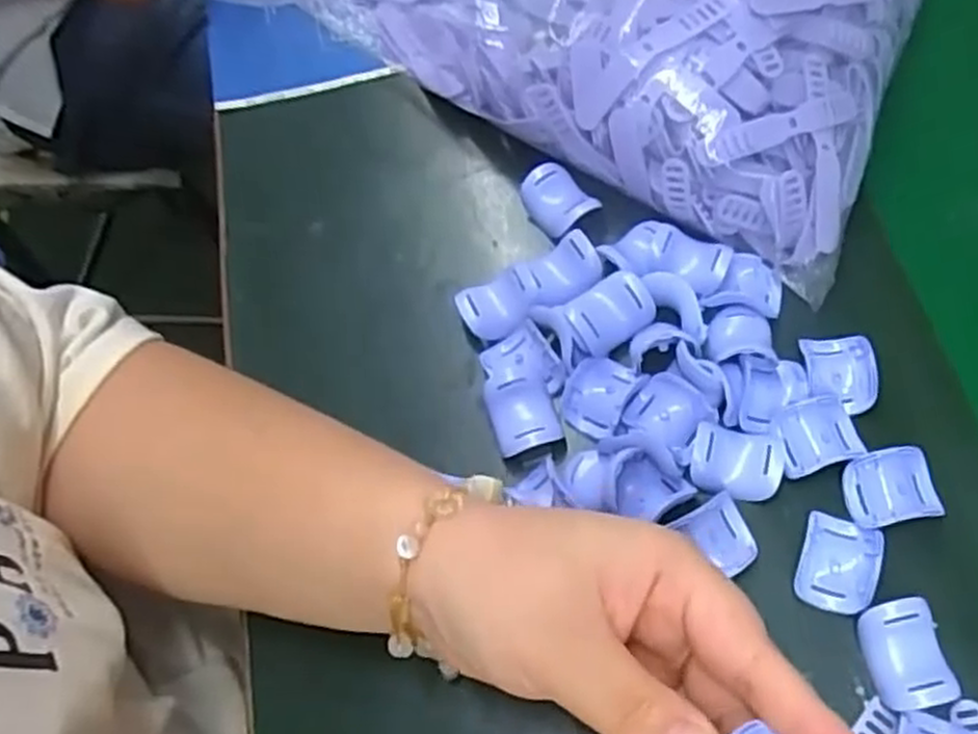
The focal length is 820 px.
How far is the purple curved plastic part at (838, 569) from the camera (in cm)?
33.8
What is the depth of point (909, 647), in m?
0.311
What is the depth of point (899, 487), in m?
0.343
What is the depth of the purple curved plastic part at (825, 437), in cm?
36.1
